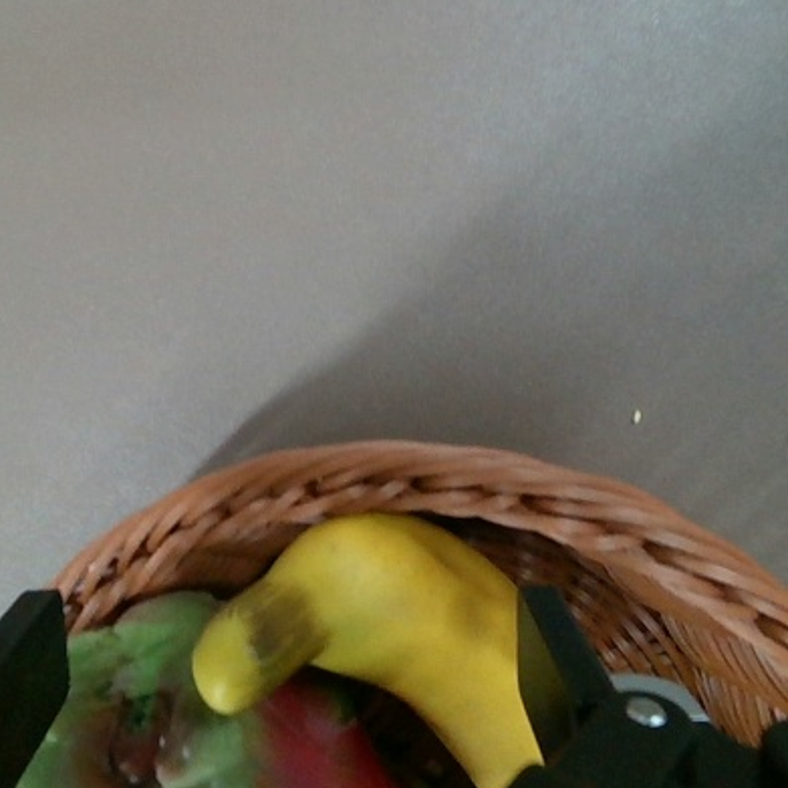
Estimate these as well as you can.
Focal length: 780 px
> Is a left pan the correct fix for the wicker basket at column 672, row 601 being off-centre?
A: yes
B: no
B
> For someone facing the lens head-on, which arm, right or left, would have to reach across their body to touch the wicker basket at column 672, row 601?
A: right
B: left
A
